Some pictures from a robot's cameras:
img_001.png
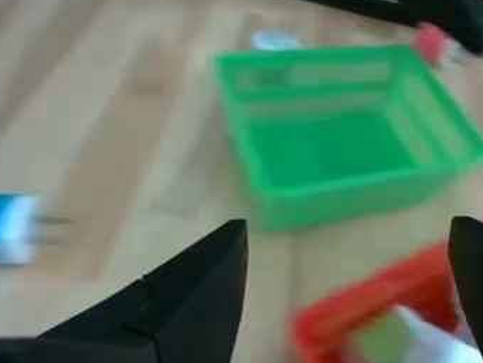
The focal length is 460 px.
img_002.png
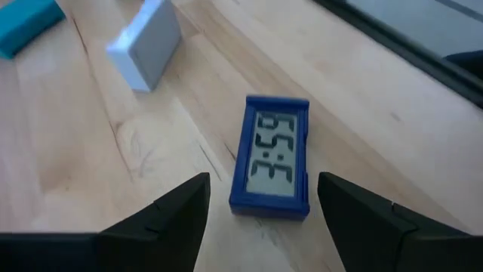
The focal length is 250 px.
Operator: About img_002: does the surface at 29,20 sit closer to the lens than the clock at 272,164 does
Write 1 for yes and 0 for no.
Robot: 0
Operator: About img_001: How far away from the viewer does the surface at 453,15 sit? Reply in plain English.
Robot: Approximately 245 millimeters.
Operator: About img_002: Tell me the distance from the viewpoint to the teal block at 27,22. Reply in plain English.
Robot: The teal block at 27,22 sits about 195 millimeters away.
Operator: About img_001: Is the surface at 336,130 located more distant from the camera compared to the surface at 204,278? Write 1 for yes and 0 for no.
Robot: 1
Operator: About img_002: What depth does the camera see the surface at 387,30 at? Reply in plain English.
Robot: I'd say 176 millimeters.
